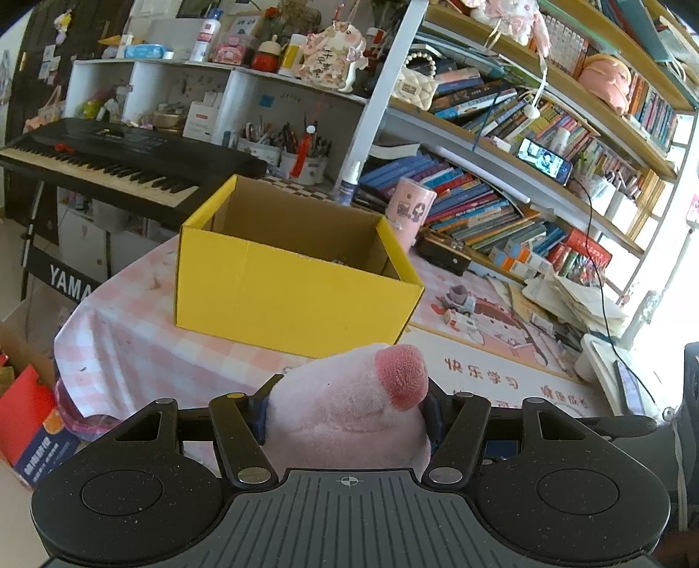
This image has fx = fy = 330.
Work out how far the spot at pixel (243, 258) is from the camera's viewpoint.
A) 278 millimetres
B) 145 millimetres
A)
Please report the distance between the lens and the pink plush paw located at (350, 415).
A) 102 millimetres
B) 200 millimetres
A)
Camera-to-spot at pixel (213, 346) range?
A) 519 millimetres
B) 312 millimetres
C) 188 millimetres
B)
Depth-wise, how much farther is the spot at pixel (205, 77) than the spot at pixel (564, 137)?
A) 358 millimetres
B) 226 millimetres
B)
Please tell me the depth of the spot at pixel (597, 296) as seen from the camera.
A) 1216 millimetres
B) 757 millimetres
C) 1955 millimetres
B)
distance camera the spot at pixel (368, 171)
A) 1530 millimetres
B) 836 millimetres
B)
How far are the spot at pixel (595, 125) and the pink plush paw located at (350, 415) from each other?
A) 1834 millimetres
B) 1078 millimetres
B)
